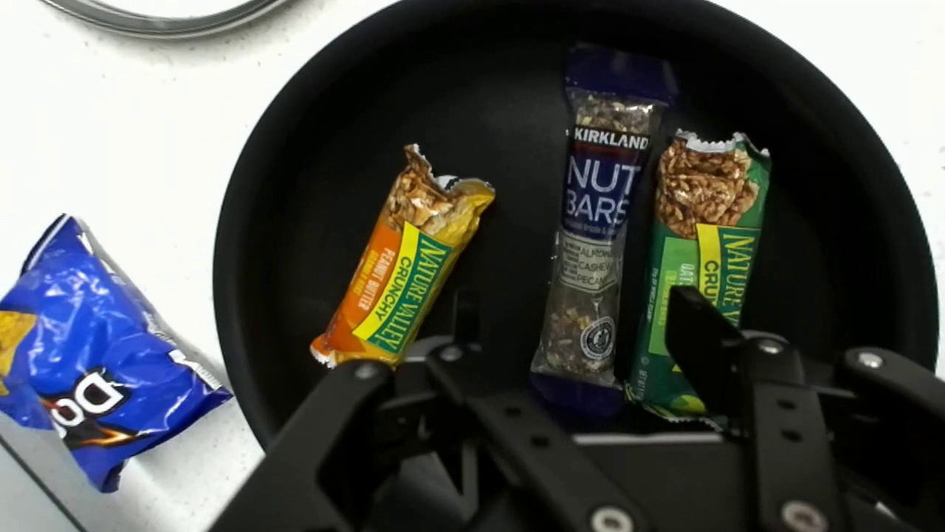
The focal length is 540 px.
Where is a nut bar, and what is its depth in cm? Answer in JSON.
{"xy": [434, 205], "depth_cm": 23.9}
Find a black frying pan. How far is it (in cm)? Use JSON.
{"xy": [438, 76], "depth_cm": 23.4}
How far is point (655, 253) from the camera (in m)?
0.226
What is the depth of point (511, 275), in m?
0.265
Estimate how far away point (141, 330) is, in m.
0.304
